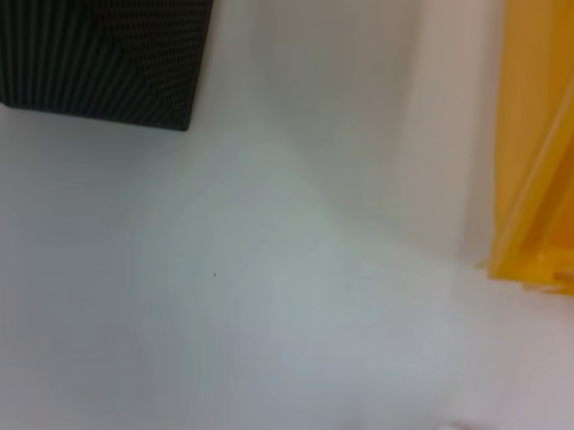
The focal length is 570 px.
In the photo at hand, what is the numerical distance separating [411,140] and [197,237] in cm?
8.3

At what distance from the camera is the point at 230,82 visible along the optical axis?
21.4 centimetres

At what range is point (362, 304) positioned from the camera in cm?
19.6

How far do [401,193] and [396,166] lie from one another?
1.0 centimetres

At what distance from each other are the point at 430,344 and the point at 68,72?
0.467ft

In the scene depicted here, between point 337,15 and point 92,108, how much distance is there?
3.73 inches

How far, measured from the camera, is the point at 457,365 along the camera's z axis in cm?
19.0

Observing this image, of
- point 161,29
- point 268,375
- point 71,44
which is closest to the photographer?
point 71,44

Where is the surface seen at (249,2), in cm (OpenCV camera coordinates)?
(-1.4, -8.0, 21.8)

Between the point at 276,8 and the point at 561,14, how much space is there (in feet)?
0.379

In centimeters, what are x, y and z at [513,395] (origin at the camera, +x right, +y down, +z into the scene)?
(7.3, 5.8, 18.7)

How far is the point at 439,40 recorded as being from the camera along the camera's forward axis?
209 mm

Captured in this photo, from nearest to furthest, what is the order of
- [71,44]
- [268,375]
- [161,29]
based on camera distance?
[71,44] → [161,29] → [268,375]

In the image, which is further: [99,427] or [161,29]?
[99,427]

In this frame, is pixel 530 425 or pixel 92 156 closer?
pixel 530 425

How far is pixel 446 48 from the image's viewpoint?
0.684 feet

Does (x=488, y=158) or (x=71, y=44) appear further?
(x=488, y=158)

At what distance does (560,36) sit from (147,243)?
0.473ft

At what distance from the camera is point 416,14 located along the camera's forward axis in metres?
0.212

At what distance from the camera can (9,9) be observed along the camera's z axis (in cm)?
13.6

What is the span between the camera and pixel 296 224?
0.665 ft

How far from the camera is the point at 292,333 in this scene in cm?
19.7

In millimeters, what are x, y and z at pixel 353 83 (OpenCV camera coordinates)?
(24, -48, 210)
